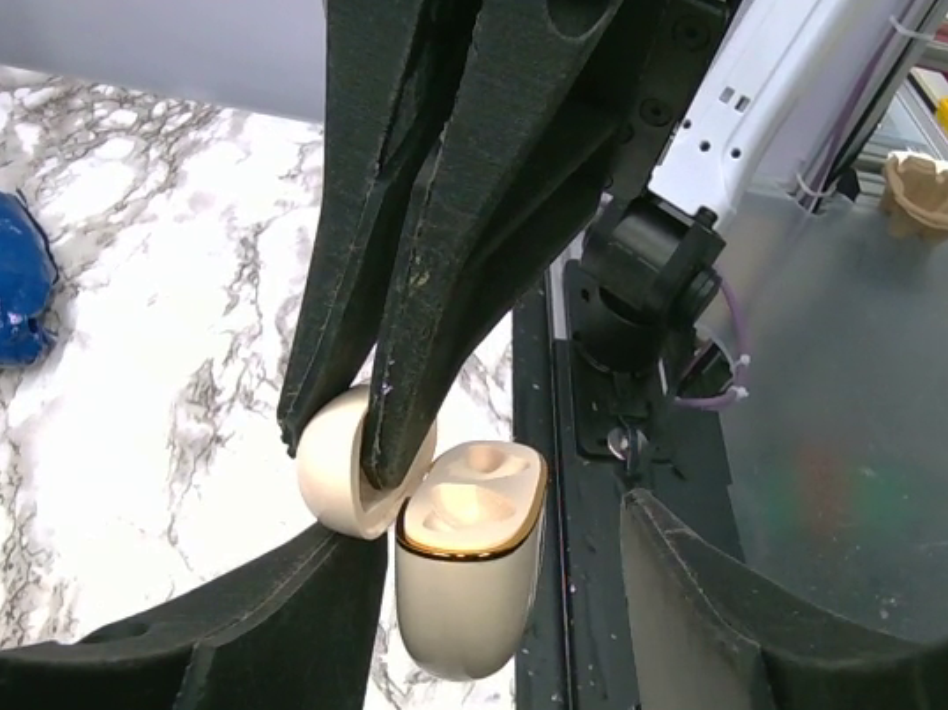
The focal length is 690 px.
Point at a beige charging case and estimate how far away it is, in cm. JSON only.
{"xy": [467, 510], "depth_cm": 11.6}
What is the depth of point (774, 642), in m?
0.07
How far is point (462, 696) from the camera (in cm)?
37.0
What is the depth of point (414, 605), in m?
0.11
